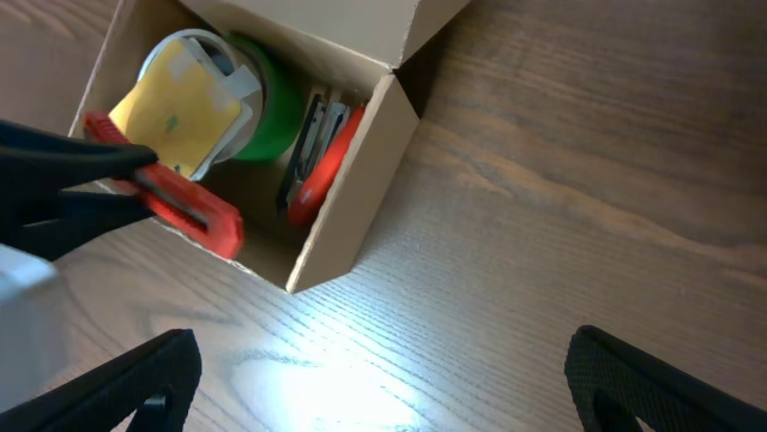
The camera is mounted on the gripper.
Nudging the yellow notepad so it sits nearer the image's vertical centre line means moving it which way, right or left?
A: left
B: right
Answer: B: right
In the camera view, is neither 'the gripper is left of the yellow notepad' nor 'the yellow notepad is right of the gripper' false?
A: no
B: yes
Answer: A: no
